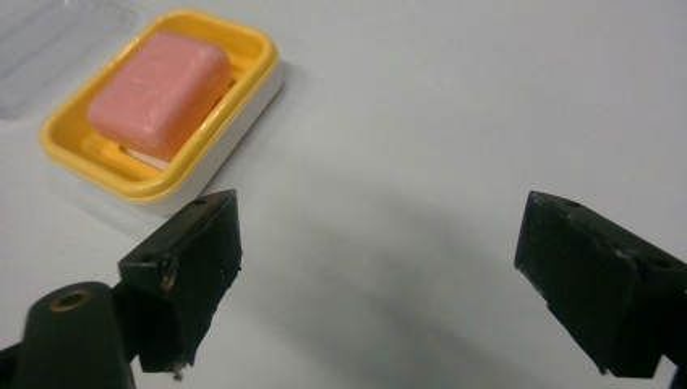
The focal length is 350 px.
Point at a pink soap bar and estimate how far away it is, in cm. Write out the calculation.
Pixel: (153, 102)
Edges: (120, 143), (202, 41)
Span in the image = √((202 - 120)² + (143 - 41)²) = 131 px
Real span ≈ 7.7 cm
Depth = focal length × real span / span in the image = 350 × 7.7 / 131 = 20.6 cm
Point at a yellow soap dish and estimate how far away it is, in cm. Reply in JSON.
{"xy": [157, 188], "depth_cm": 17.5}
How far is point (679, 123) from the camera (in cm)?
22.1
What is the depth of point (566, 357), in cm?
16.3
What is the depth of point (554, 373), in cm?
16.0
